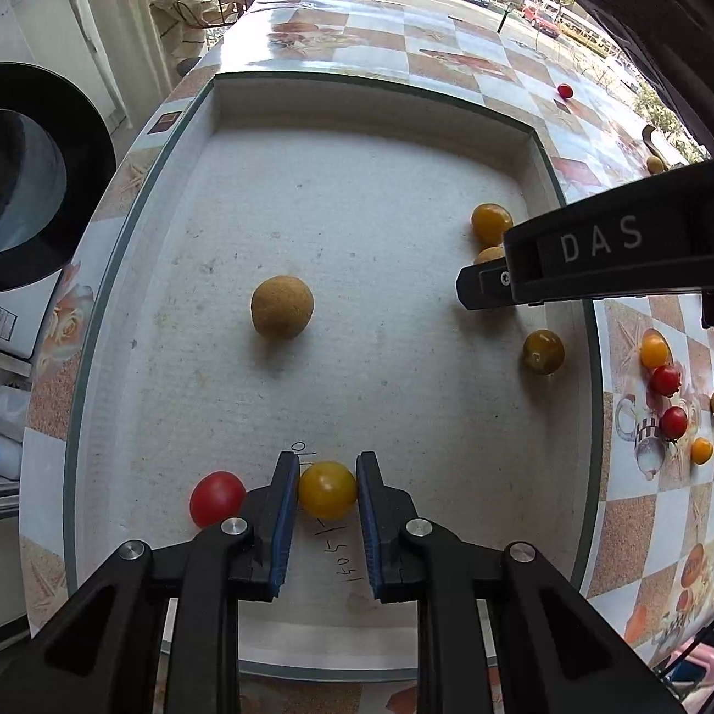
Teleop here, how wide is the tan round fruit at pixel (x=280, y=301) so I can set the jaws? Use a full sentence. The tan round fruit at pixel (x=280, y=301) is approximately 2.3 cm in width.
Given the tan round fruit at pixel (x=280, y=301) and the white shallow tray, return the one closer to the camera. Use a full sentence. Looking at the tan round fruit at pixel (x=280, y=301) and the white shallow tray, what sits nearer the lens is the tan round fruit.
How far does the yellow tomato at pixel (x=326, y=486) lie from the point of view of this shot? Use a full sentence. Along the camera's viewing axis, the yellow tomato at pixel (x=326, y=486) is 10.9 cm out.
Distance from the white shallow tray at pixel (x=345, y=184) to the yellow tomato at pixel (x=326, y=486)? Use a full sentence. In the real scene, the yellow tomato at pixel (x=326, y=486) and the white shallow tray at pixel (x=345, y=184) are separated by 14.7 cm, point to point.
